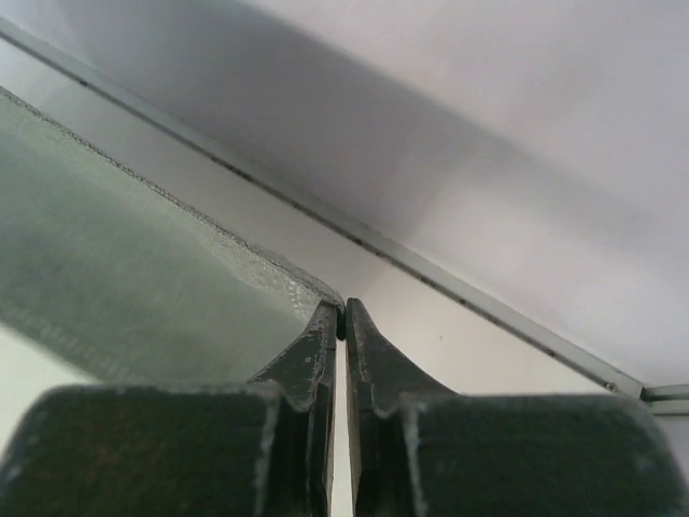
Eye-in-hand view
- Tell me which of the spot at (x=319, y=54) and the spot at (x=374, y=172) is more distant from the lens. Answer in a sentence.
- Of the spot at (x=319, y=54) and the spot at (x=374, y=172), the one sitting further away is the spot at (x=374, y=172).
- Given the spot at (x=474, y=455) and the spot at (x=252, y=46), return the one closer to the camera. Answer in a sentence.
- The spot at (x=474, y=455) and the spot at (x=252, y=46) differ in depth, and the closer of them is the spot at (x=474, y=455).
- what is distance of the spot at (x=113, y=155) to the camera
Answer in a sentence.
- The z-distance from the camera to the spot at (x=113, y=155) is 22.0 in.
